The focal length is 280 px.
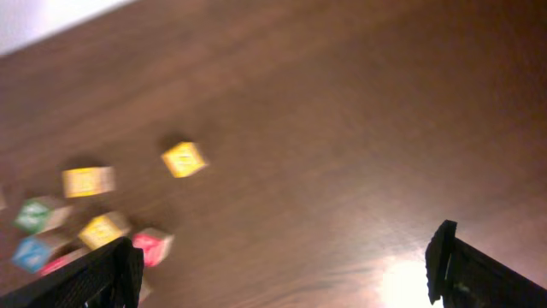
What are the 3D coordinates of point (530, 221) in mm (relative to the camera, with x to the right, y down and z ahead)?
(322, 84, 341)

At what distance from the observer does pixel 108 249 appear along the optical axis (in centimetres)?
7.8

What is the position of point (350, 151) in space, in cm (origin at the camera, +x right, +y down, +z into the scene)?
(9.8, -0.3, 34.1)

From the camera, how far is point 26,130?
34.0 centimetres

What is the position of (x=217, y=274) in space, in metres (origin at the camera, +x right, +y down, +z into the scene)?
(-0.066, 0.148, 0.340)

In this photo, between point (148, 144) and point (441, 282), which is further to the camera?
point (148, 144)

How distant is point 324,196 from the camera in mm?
341

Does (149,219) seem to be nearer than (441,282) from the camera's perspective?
No

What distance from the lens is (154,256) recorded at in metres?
0.309

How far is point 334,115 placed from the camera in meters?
0.342

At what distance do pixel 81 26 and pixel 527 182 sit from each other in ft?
1.928

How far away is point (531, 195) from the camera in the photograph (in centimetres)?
34.1

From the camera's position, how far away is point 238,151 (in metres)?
0.341

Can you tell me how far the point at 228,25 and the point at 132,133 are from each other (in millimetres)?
179

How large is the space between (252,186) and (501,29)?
14.45 inches

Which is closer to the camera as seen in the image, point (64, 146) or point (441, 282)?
point (441, 282)

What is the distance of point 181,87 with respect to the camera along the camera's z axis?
1.120ft

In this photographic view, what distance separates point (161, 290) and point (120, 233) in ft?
0.291

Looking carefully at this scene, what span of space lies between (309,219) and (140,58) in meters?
0.288

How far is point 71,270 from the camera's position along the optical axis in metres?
0.066

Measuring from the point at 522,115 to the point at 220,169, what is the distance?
38.1cm
